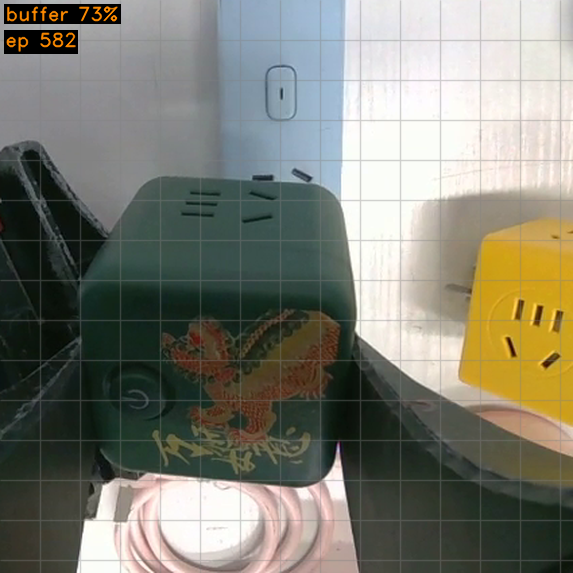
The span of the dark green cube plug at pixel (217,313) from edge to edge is 0.053 m.
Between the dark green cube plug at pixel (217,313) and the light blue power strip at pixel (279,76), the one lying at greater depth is the light blue power strip.
